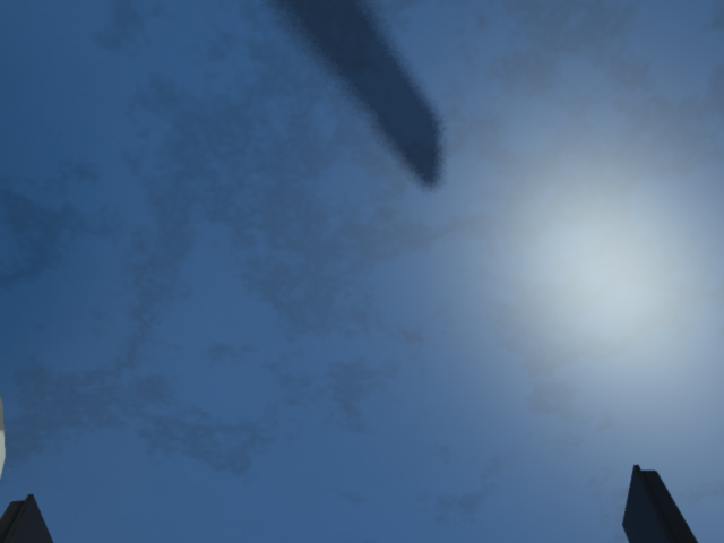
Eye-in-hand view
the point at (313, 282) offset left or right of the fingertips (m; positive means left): 0.006
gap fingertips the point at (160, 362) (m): 0.073
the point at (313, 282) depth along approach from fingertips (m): 0.057
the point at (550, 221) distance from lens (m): 0.161
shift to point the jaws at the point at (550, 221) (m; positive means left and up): [-0.049, 0.028]
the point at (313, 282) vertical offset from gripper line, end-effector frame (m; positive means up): 0.013
